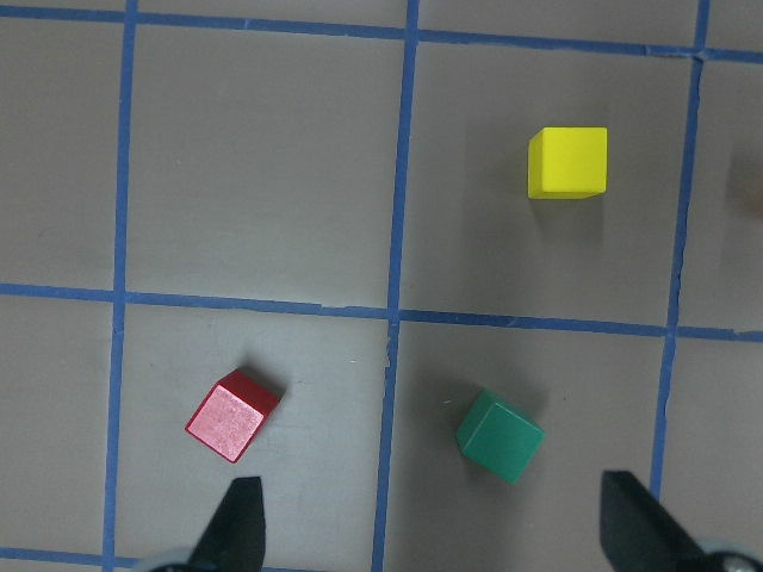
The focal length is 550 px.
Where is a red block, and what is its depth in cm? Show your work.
Location: (234, 410)
Opposite edges: (209, 446), (254, 383)
Apparent span = √((254 − 209)² + (446 − 383)²) = 77 px
True span ≈ 6.2 cm
Distance from the camera = focal length × true span / apparent span = 550 × 6.2 / 77 = 44.3 cm
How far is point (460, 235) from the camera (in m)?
0.475
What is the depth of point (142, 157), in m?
0.473
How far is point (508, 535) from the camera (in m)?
0.490
